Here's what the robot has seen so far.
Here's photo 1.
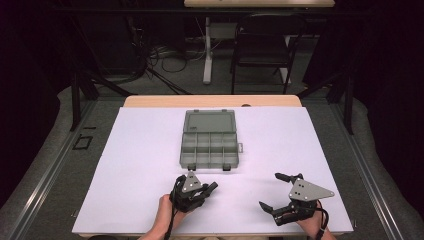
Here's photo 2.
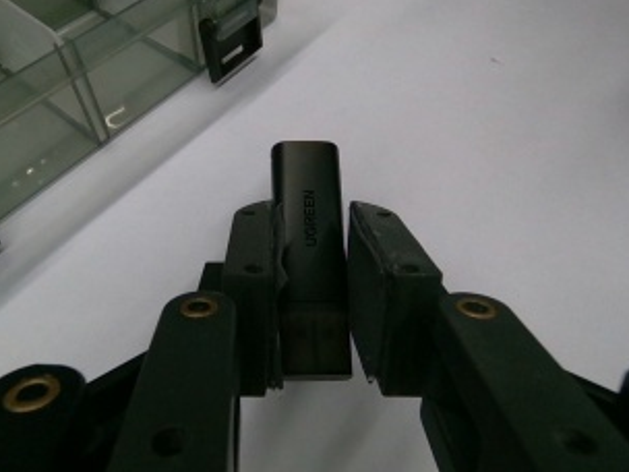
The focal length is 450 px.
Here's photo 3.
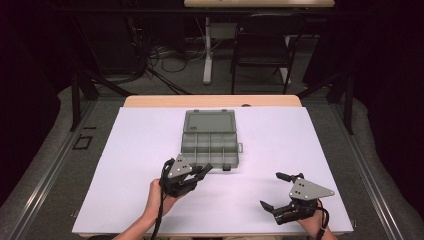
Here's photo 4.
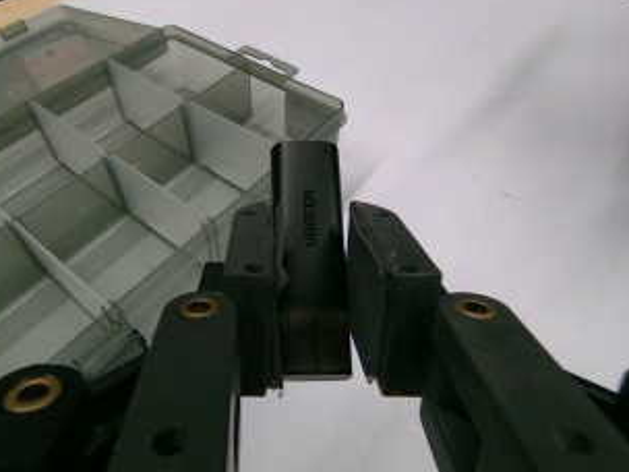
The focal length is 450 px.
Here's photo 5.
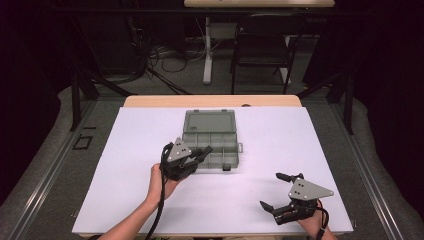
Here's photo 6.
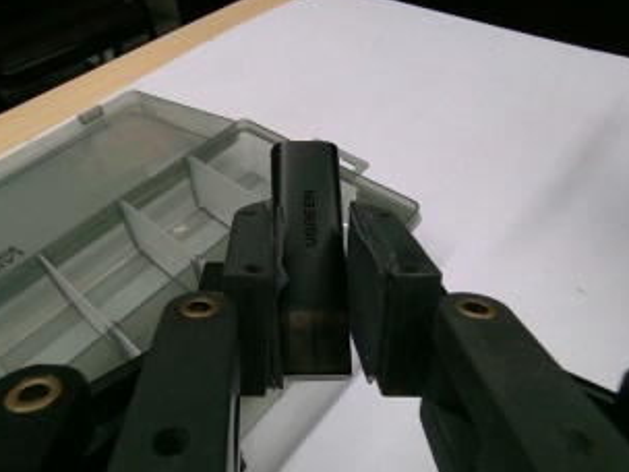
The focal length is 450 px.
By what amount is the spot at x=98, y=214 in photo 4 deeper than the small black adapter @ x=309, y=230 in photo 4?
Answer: 11.0 cm.
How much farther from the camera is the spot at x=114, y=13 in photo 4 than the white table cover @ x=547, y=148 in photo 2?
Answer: 18.2 cm.
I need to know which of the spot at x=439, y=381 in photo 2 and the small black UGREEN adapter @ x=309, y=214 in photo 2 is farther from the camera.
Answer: The small black UGREEN adapter @ x=309, y=214 in photo 2.
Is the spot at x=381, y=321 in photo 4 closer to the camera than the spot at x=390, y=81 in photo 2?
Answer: Yes.
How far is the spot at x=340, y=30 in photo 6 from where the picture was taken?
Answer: 46.1 cm.
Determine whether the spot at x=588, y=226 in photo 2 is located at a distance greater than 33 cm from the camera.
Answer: No.
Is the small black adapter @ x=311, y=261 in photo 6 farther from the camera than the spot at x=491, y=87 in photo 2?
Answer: No.
